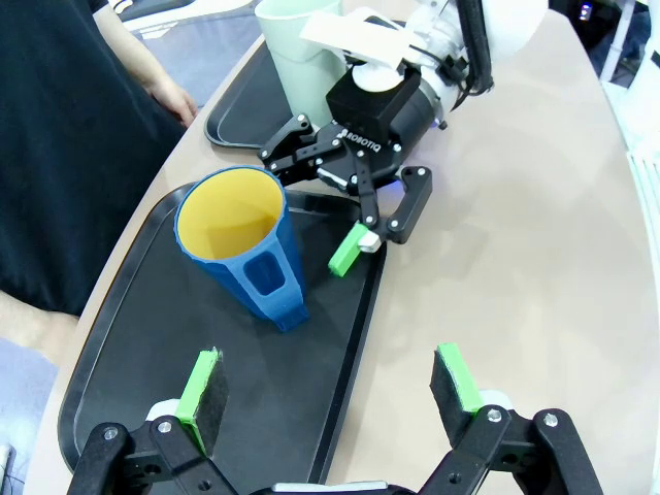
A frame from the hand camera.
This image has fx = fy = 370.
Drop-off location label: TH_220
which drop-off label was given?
The drop-off label is TH_220.
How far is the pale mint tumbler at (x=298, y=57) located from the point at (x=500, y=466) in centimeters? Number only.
36.3
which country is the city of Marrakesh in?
Marrakesh is in Morocco.
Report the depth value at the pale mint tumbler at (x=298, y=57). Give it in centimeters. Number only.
33.3
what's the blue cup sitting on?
The blue cup is sitting on a black tray.
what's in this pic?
A blue cup with a yellow inside sits on a black tray on a beige table, with a robot gripper beside it, a pale mint cup behind and a person in dark clothing at the side.
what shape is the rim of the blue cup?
Round
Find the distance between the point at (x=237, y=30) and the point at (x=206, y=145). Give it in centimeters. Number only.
270.4
